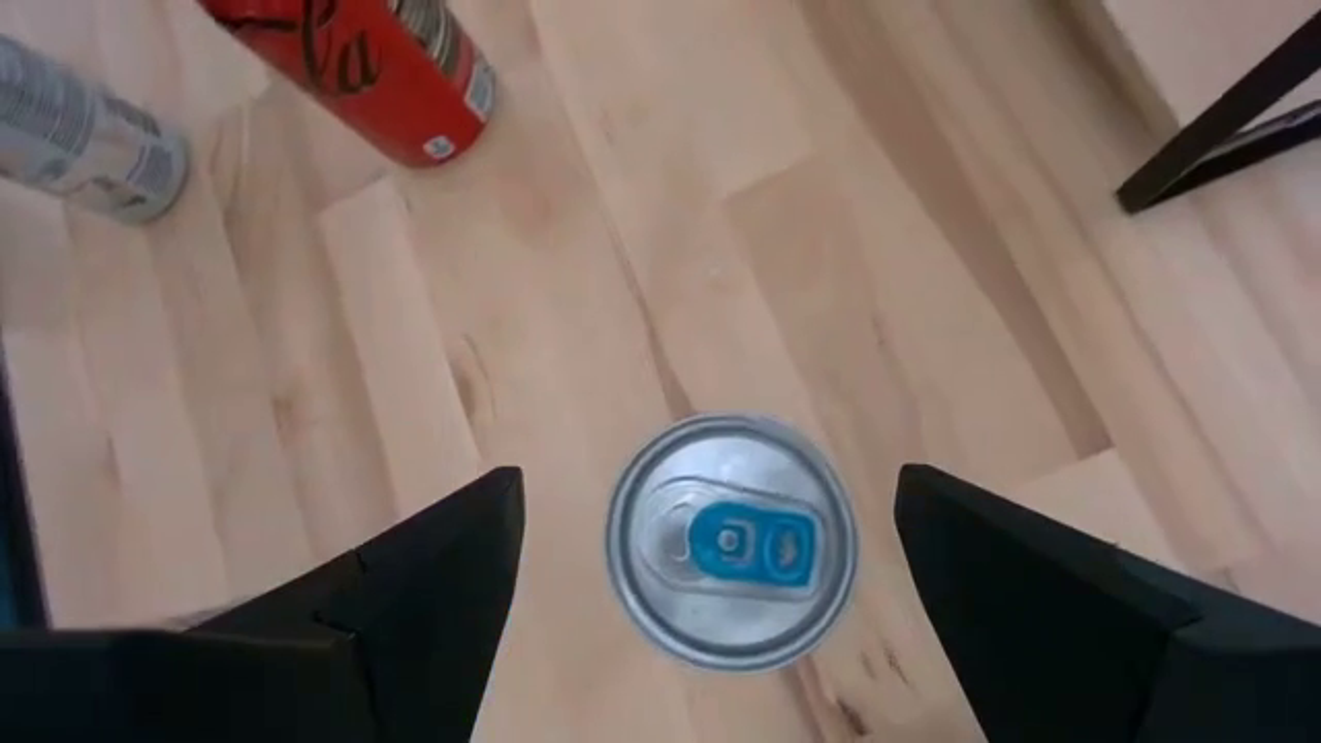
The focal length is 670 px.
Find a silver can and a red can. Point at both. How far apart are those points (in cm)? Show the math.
Silver can: at (89, 147), depth ≈ 30.2 cm
Red can: at (382, 54), depth ≈ 24.2 cm
Offset across the image ≈ 15.9 cm
Depth offset = 30.2 - 24.2 = 6.0 cm
Distance = sqrt(offset across the image^2 + depth offset^2) = sqrt(15.9^2 + 6.0^2) = 17.0 cm
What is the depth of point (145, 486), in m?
0.33
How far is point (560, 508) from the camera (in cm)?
28.1
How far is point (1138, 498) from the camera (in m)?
0.24
